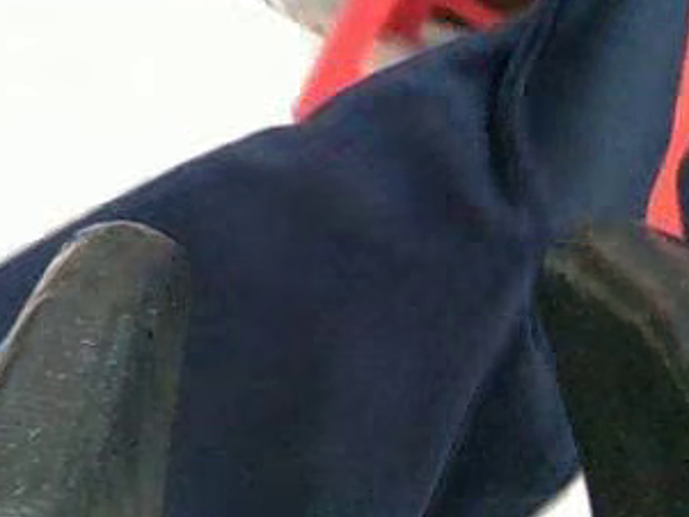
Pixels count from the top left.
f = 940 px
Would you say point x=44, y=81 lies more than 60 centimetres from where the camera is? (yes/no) yes
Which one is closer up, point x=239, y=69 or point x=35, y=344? point x=35, y=344
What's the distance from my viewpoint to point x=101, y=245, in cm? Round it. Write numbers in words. nine centimetres
